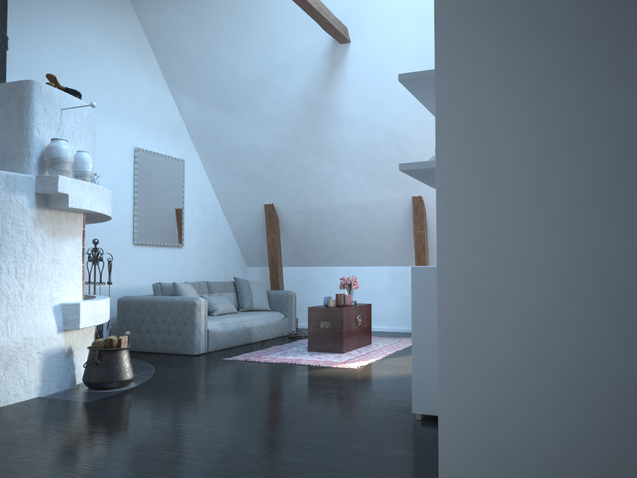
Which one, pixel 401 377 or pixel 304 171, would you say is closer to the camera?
pixel 401 377

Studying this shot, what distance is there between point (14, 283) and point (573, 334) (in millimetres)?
4052

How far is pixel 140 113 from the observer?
760 cm

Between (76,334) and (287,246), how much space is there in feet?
15.4

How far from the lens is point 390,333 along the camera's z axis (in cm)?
855

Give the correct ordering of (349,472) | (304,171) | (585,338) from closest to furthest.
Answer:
(585,338)
(349,472)
(304,171)

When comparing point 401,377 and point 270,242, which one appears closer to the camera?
point 401,377

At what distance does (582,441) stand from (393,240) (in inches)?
293

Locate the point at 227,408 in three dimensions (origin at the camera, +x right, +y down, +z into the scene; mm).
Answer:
(-593, 1104, 3959)

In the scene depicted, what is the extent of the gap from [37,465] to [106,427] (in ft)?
2.25

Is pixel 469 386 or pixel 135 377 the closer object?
pixel 469 386

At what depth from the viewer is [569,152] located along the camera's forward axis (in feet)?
3.85

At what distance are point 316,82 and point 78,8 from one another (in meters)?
2.77

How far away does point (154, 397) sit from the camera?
14.2 feet

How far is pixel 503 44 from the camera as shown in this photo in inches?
54.0

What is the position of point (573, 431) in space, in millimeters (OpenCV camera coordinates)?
(489, 368, 1148)

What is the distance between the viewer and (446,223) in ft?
5.19

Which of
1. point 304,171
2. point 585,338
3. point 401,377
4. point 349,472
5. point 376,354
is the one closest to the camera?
point 585,338

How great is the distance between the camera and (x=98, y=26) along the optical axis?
6992 mm

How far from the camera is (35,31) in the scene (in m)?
6.20

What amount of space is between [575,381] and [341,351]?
215 inches

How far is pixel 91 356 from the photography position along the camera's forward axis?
4646 millimetres

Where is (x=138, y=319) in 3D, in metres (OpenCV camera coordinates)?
(-1.97, 0.88, 6.68)
